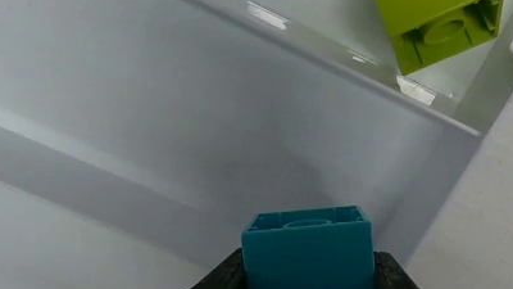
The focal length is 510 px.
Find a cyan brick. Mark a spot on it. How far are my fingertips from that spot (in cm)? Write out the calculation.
Where the fingertips would meet: at (314, 263), depth ≈ 14.9 cm
Cyan brick: at (307, 260), depth ≈ 12.5 cm
Forward = object depth - fingertip depth = 12.5 - 14.9 = -2.4 cm
Right of the fingertips ≈ -0.1 cm
Down from the fingertips ≈ -0.3 cm
Total distance = √(forward² + right² + down²) = √((-2.4)² + (-0.1)² + (-0.3)²) = 2.4 cm
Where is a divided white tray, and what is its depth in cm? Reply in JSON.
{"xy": [87, 62], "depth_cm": 17.3}
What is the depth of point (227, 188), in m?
0.192
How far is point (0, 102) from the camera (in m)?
0.180
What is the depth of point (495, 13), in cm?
14.1
